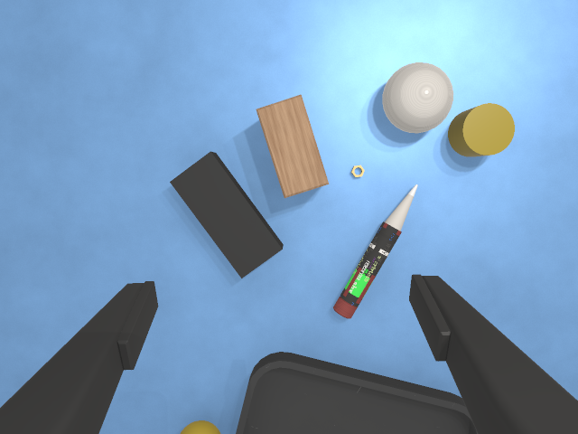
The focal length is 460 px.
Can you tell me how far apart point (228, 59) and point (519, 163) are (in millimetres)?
261

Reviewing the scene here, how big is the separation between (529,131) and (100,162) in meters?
0.366

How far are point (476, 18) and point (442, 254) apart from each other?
0.198m

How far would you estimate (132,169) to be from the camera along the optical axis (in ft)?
1.308

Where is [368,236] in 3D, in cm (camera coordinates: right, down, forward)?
(6.8, 1.7, 40.0)

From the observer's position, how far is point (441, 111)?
343 mm

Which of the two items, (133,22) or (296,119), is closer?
(296,119)

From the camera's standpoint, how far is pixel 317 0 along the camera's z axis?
38.3 cm

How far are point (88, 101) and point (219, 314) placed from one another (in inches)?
8.47

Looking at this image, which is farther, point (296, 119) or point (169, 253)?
point (169, 253)

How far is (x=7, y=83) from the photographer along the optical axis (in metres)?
0.394

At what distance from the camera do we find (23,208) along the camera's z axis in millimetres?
404

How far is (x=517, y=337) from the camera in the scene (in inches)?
15.95

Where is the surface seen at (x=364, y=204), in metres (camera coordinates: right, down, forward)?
(0.065, -0.010, 0.397)

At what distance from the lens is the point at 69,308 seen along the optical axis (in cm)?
41.1

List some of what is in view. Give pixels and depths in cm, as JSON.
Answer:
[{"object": "cylinder", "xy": [481, 130], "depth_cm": 35.4}, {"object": "marker", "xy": [373, 259], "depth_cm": 38.4}, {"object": "block", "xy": [293, 146], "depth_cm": 33.9}, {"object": "ball", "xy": [417, 98], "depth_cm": 33.7}, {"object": "nut", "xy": [361, 169], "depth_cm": 38.9}]

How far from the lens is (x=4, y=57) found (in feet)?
1.287
